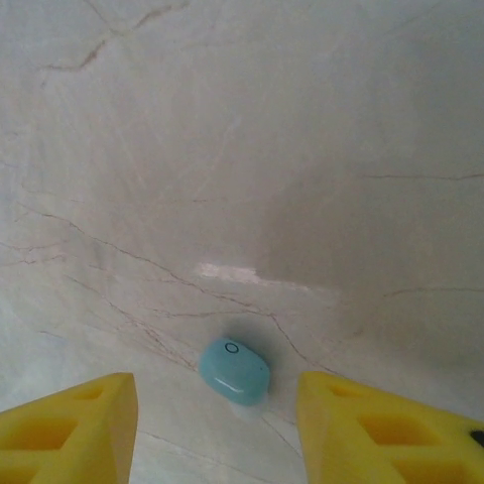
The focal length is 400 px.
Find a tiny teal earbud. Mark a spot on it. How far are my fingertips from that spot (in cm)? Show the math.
Where the fingertips would meet: pixel (215, 392), depth ≈ 9.3 cm
Tiny teal earbud: pixel (234, 370), depth ≈ 11.4 cm
Forward = object depth - fingertip depth = 11.4 - 9.3 = 2.1 cm
Right of the fingertips ≈ 0.6 cm
Down from the fingertips ≈ 0.1 cm
Total distance = √(forward² + right² + down²) = √(2.1² + 0.6² + 0.1²) = 2.2 cm
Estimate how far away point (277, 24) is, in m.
0.08
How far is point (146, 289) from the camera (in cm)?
13.3
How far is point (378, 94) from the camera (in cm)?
8.0
